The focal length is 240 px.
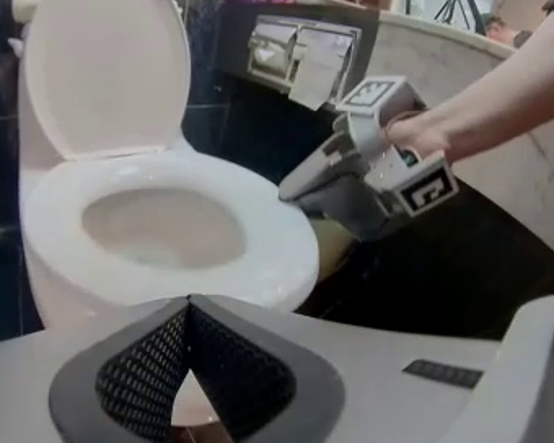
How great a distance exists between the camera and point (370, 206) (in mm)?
292

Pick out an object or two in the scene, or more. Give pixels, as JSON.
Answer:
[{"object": "seat", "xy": [284, 248]}]

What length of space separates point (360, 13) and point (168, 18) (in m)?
0.398

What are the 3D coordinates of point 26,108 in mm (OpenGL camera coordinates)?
(-461, 205, -272)

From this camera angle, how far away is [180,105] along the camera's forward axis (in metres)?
0.490

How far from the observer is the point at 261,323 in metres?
0.092

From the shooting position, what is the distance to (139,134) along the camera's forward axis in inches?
17.71

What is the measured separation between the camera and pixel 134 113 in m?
0.423

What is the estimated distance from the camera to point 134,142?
44.9 centimetres

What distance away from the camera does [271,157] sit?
1.009 metres

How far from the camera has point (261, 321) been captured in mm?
93

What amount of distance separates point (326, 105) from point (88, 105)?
1.678ft

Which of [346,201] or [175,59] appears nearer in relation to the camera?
[346,201]

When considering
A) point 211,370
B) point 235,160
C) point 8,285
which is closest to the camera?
point 211,370

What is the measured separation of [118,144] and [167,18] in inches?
11.84

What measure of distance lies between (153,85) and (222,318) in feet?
1.710

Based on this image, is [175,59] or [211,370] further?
[175,59]

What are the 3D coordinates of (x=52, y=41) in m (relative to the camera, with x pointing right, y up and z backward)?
(-0.376, 0.319, -0.239)
